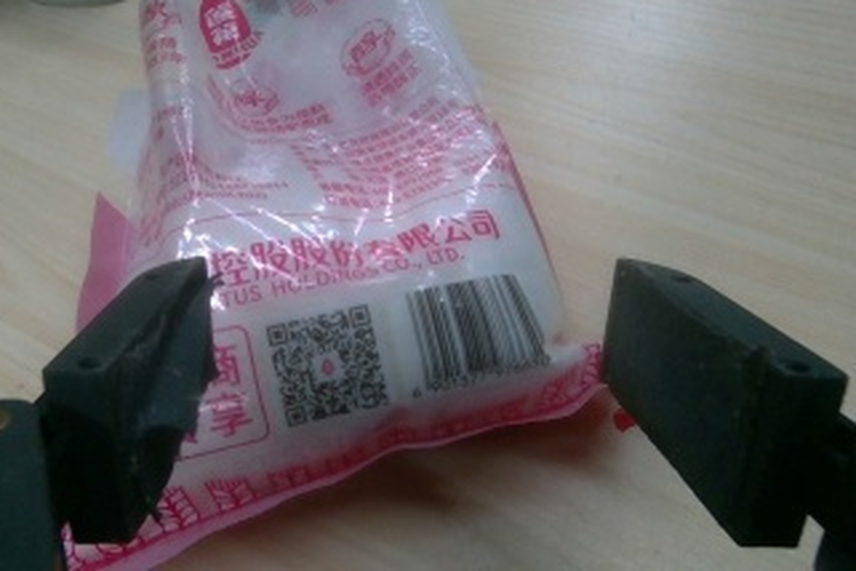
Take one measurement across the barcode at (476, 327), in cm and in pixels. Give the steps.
Real span ≈ 2.0 cm
Opposite edges: (467, 281), (486, 375)
Apparent span = √((486 − 467)² + (375 − 281)²) = 96 px
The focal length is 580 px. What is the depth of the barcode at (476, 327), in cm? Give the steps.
Distance = focal length × real span ÷ apparent span = 580 × 2.0 ÷ 96 = 12.1 cm
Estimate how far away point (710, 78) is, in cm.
24.9
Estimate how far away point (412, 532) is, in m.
0.14
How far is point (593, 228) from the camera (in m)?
0.20
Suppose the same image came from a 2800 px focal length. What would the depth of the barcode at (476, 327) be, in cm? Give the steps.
Distance = focal length × real span ÷ apparent span = 2800 × 2.0 ÷ 96 = 58.3 cm
